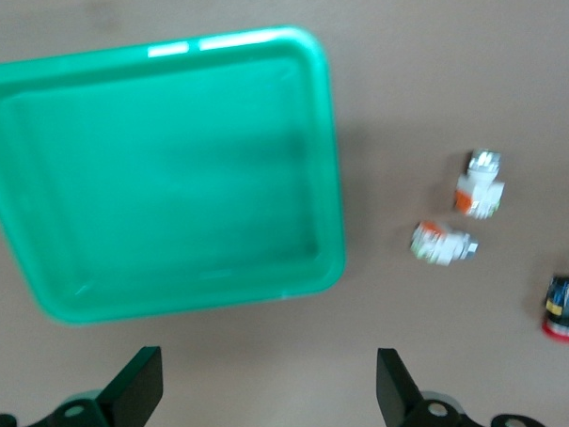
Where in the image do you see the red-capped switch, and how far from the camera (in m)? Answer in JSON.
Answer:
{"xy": [565, 309], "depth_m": 0.430}

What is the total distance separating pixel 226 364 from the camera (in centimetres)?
47.6

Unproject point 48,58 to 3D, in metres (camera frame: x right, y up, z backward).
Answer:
(-0.207, 0.136, -0.325)

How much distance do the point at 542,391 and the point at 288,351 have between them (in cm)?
37.9

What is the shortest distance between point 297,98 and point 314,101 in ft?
0.080

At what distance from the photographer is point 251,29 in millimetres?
316

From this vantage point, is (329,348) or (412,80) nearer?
(412,80)

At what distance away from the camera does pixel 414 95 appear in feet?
1.152

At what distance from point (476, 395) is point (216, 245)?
0.431 metres

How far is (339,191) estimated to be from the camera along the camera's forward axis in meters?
0.387

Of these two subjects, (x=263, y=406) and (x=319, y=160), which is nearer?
(x=319, y=160)

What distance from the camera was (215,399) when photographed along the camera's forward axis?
1.636 feet

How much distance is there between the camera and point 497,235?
413mm

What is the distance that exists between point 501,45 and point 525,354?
40.0cm

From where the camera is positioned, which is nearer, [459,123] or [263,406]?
[459,123]

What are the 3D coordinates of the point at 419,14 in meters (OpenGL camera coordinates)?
(0.122, 0.179, -0.325)

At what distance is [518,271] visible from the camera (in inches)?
17.01

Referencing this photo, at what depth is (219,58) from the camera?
330mm
